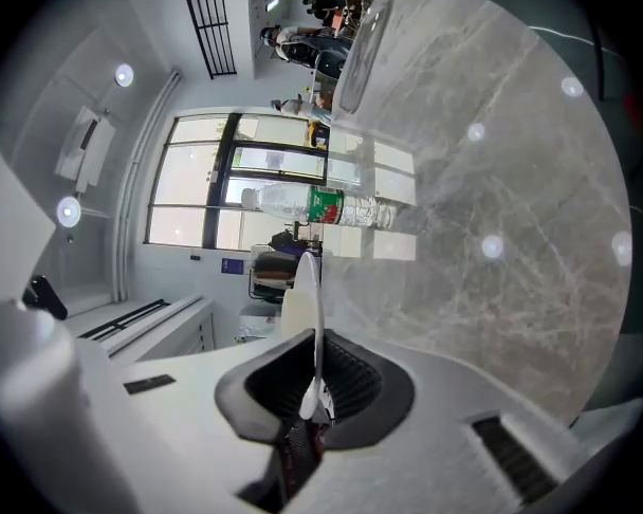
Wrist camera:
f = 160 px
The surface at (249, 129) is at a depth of three hundred thirty-eight centimetres.
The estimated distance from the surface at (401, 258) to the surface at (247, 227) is three hundred eighty-two centimetres.
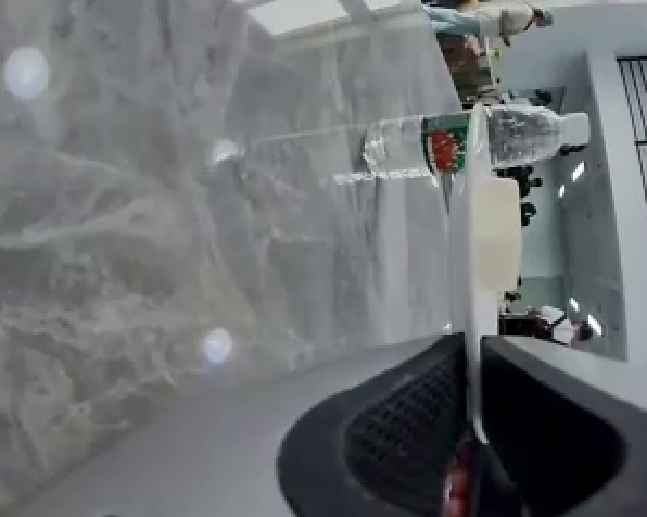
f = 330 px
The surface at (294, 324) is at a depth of twenty-seven centimetres.
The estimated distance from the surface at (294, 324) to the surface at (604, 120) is five hundred seventy-three centimetres.
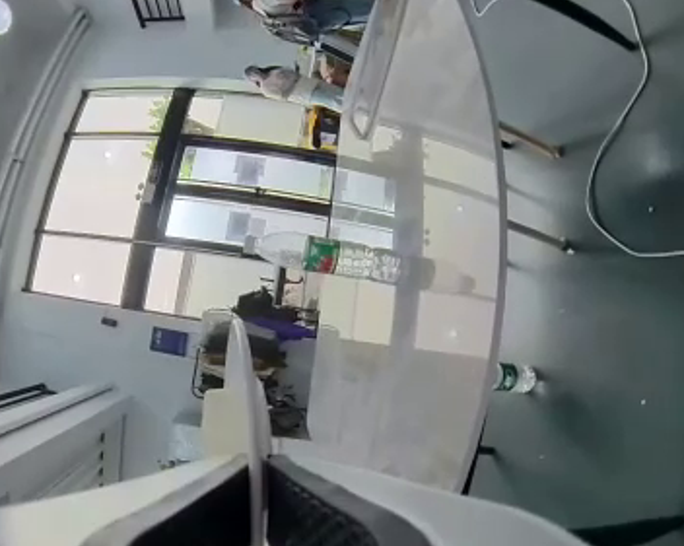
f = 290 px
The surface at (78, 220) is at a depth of three hundred thirty-three centimetres.
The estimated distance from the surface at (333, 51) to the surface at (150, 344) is three hundred seventy-one centimetres.
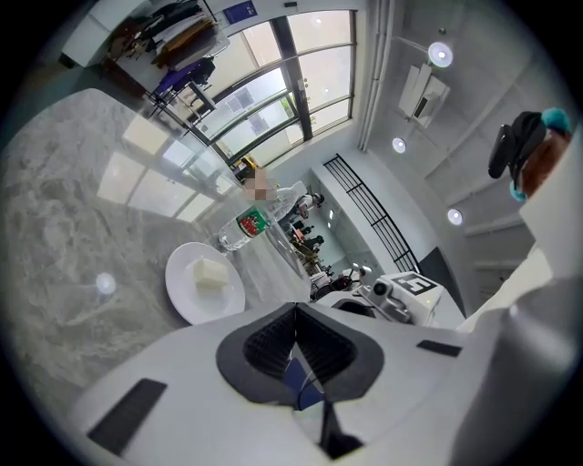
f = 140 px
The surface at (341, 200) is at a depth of five hundred twenty centimetres.
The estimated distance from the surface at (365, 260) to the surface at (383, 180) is three hundred fifty-seven centimetres.
